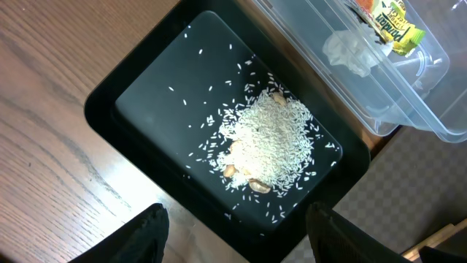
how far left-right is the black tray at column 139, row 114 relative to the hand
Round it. 11 cm left
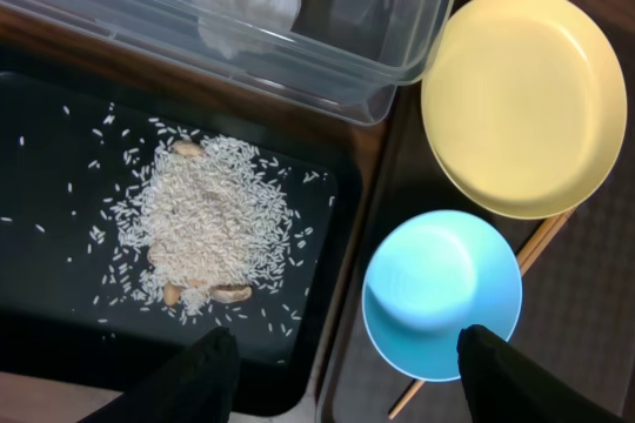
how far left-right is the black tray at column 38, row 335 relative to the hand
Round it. 21 cm left
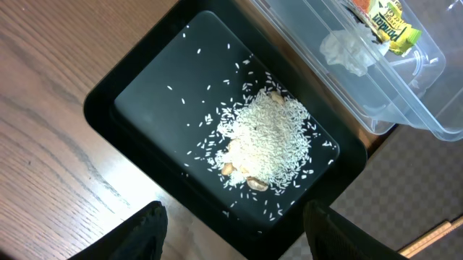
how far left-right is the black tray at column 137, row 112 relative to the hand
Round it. 11 cm left
